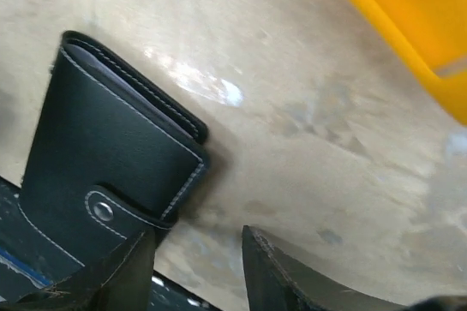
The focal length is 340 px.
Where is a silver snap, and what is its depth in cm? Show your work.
Pixel: (102, 210)
Opposite edges: (95, 203), (111, 219)
Apparent span = √((111 − 95)² + (219 − 203)²) = 23 px
Real span ≈ 1.0 cm
Depth = focal length × real span / apparent span = 340 × 1.0 / 23 = 14.8 cm
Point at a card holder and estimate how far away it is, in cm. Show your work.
Pixel: (119, 158)
Opposite edges: (39, 118), (176, 212)
Apparent span = √((176 − 39)² + (212 − 118)²) = 166 px
Real span ≈ 7.4 cm
Depth = focal length × real span / apparent span = 340 × 7.4 / 166 = 15.2 cm
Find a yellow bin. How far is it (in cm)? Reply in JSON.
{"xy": [420, 17], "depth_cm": 6.7}
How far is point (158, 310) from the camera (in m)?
0.197
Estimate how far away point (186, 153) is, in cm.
12.6
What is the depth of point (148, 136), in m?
0.129
